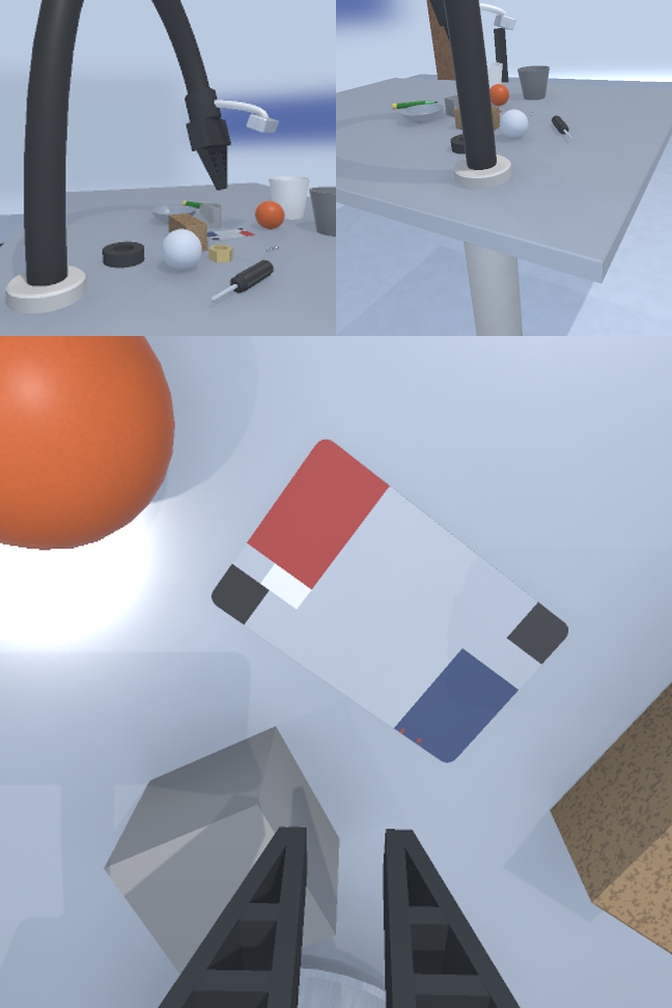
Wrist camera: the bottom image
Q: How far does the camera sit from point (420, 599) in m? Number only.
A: 0.200
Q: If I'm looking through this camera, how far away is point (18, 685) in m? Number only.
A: 0.213
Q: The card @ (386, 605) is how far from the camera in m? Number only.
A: 0.200
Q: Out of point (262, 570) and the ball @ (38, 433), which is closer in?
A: ball @ (38, 433)
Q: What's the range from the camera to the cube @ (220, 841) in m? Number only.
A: 0.180
